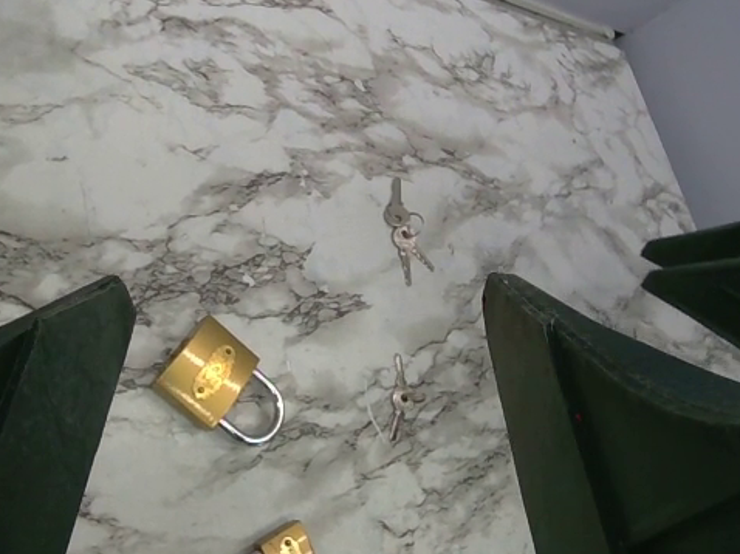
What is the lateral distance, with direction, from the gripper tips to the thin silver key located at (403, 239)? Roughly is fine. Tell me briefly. Estimate: 0.06 m right.
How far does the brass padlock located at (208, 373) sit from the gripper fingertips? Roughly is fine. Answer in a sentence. The brass padlock located at (208, 373) is 0.19 m away.
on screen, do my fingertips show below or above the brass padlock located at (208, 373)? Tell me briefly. The fingertips appear above the brass padlock located at (208, 373) in the image.
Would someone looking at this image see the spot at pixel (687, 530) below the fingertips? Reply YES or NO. YES.
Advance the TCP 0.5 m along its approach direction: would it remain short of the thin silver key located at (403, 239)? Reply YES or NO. NO.
